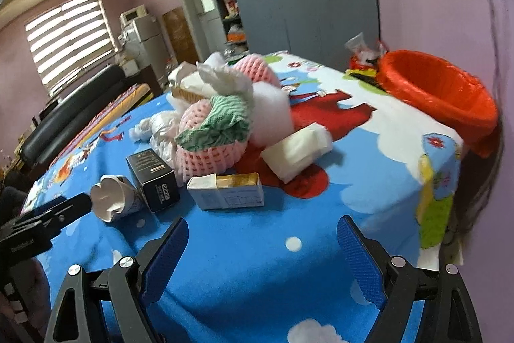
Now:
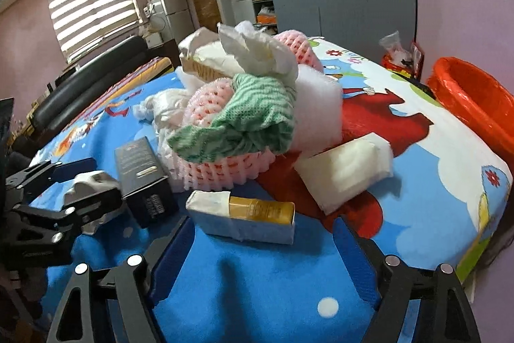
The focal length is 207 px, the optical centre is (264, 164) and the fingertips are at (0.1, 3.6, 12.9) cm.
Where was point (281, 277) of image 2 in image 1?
[257, 228]
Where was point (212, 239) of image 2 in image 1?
[207, 212]
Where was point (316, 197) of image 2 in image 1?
[276, 172]
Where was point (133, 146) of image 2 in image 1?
[142, 154]
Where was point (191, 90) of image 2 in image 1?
[180, 111]
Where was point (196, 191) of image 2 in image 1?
[193, 177]
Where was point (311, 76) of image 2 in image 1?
[266, 89]
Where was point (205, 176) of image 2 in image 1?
[198, 167]
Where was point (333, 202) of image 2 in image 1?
[288, 173]
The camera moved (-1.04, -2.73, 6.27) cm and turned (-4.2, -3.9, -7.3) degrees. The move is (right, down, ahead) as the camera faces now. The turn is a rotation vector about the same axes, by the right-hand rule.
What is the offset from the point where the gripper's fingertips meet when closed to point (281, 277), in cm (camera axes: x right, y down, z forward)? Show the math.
In image 1: (257, 228)
Lens distortion: too large to triangulate
Depth by eye ~ 11.3 cm
Right of the camera ~ 1.1 cm
Down from the camera ~ 6.9 cm
Offset = (right, down, depth) - fingertips = (1.1, 6.9, 11.3) - (0.1, 3.6, 12.9) = (1.0, 3.3, -1.6) cm
Between the fingers? no
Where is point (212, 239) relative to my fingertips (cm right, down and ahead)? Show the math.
In image 1: (207, 212)
Lens distortion: small
Without the rotation = (207, 212) rotated by (4.2, 3.9, 7.3) degrees = (218, 189)
Parallax in y = 189 - 239 = -50 px
Pixels from centre = 189 - 164 = 25 px
Depth = (focal length * move down - pixels from centre * move ahead) / parallax = (207 * (-2.73) - 25 * 6.27) / (-50) = (-565.11 - 156.75) / (-50) = -721.86 / (-50) = 14.4 cm
Right of the camera ~ -3.9 cm
Down from the camera ~ 5.6 cm
Offset = (right, down, depth) - fingertips = (-3.9, 5.6, 14.4) - (0.1, 3.6, 12.9) = (-4.0, 2.0, 1.5) cm
Between the fingers? no
